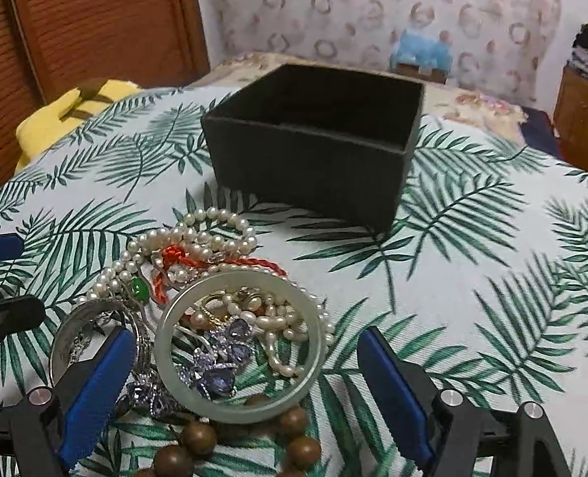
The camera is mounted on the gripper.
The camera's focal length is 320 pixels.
Give me the range from the camera to the leaf-print bed @ (508, 270).
a: 7.9 centimetres
b: 16.5 centimetres
Answer: b: 16.5 centimetres
depth from camera for the empty black box @ (316, 157)
a: 25.7 centimetres
b: 17.1 centimetres
c: 38.6 centimetres
d: 11.4 centimetres
Answer: b: 17.1 centimetres
What is the distance between the camera and point (89, 56)?
a: 135.8 centimetres
b: 73.8 centimetres
Answer: b: 73.8 centimetres
Is point (403, 287) or is point (182, 349) the farther one from the camera?
a: point (403, 287)
b: point (182, 349)
Answer: a: point (403, 287)
Point (68, 12) vs point (212, 301): is the first one nearer the camera?
a: No
b: Yes
Answer: a: No
Give the depth of point (245, 292) relative to the camera.
a: 15.1 centimetres
b: 8.6 centimetres
Answer: a: 15.1 centimetres
distance camera point (349, 164)
a: 10.2 centimetres
b: 16.5 centimetres
Answer: b: 16.5 centimetres
distance from the leaf-print bed @ (508, 270) to point (89, 56)?
a: 112.3 centimetres
b: 60.9 centimetres
Answer: a: 112.3 centimetres
